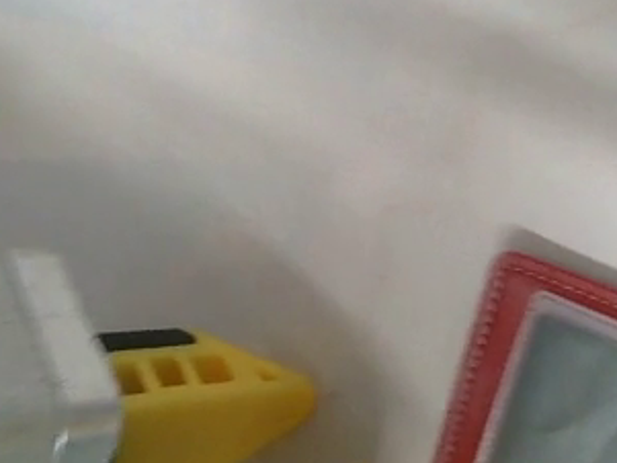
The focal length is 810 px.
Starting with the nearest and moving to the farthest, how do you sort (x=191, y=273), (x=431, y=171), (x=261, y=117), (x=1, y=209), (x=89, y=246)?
(x=431, y=171)
(x=261, y=117)
(x=191, y=273)
(x=89, y=246)
(x=1, y=209)

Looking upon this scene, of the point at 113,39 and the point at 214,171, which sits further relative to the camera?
the point at 113,39

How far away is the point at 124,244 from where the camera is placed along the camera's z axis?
0.903 feet

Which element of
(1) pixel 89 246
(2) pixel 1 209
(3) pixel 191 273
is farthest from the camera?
(2) pixel 1 209

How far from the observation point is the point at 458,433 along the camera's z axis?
0.201m

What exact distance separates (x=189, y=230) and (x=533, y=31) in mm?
124

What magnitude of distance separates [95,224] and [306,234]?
91 mm

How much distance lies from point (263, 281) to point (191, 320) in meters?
0.033

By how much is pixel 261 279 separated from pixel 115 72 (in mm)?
91

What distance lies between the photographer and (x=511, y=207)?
7.54 inches

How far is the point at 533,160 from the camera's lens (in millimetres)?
188

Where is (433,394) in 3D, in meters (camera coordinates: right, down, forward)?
(0.033, 0.042, 0.207)

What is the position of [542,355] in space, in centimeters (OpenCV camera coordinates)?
(5.5, 2.9, 18.7)

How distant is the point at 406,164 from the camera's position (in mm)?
209

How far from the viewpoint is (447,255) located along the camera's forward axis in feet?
0.664

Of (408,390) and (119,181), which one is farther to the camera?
(119,181)

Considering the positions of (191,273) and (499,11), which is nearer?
(499,11)

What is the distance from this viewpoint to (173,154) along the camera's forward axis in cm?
25.9

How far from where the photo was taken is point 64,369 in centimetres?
12.1

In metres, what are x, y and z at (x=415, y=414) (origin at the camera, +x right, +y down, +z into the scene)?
(0.028, 0.048, 0.210)

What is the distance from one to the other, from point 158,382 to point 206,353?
1.8 cm

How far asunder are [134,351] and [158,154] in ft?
0.255

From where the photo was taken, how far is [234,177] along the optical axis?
24.5 centimetres
